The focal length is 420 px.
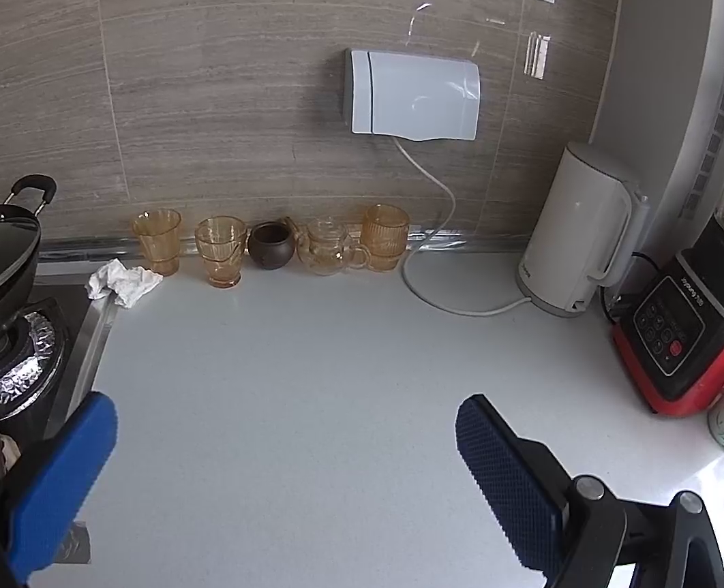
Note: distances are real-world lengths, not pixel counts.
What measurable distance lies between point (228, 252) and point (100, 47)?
0.350 m

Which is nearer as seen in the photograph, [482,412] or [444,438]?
[482,412]

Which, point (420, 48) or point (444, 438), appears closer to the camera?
point (444, 438)

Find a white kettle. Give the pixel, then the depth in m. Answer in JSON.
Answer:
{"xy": [577, 232], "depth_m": 0.563}

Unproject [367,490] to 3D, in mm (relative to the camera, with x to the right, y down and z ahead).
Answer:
(12, 200, 400)

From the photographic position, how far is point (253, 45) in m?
0.467

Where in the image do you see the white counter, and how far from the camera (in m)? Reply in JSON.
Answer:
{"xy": [294, 423], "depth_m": 0.448}

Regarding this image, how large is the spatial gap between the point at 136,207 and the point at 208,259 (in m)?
0.162

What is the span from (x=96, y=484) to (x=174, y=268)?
0.359 meters

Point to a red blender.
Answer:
(703,314)

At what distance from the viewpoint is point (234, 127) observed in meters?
0.539

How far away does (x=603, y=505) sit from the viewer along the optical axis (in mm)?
68

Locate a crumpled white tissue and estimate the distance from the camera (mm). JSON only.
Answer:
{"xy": [125, 282], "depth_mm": 537}

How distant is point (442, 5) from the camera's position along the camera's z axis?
0.474m

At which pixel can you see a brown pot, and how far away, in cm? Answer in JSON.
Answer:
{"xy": [271, 246], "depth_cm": 60.7}

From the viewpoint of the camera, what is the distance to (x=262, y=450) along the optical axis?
41.7cm

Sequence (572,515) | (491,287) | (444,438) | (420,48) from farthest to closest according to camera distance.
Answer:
(491,287)
(420,48)
(444,438)
(572,515)

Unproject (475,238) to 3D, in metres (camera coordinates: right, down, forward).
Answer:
(0.210, -0.099, 0.751)

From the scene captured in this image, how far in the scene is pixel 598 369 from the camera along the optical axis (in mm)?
565

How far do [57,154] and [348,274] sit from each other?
0.496 metres

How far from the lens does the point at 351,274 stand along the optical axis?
658mm

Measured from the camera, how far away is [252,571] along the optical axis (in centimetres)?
31.7
